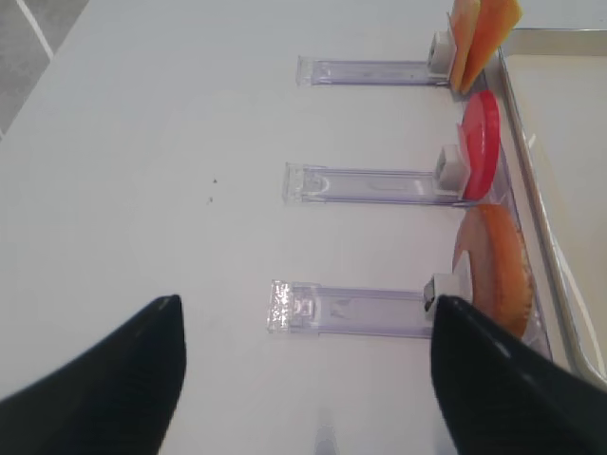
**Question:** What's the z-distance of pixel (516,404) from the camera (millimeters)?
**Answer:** 78 millimeters

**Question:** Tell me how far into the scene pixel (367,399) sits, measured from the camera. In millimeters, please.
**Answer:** 305 millimeters

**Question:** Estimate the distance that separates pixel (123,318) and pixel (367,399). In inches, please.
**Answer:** 7.2 inches

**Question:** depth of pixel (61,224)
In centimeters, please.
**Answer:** 39.6 centimeters

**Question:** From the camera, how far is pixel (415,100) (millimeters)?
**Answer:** 450 millimeters

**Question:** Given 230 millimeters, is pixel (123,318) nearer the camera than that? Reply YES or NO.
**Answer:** NO

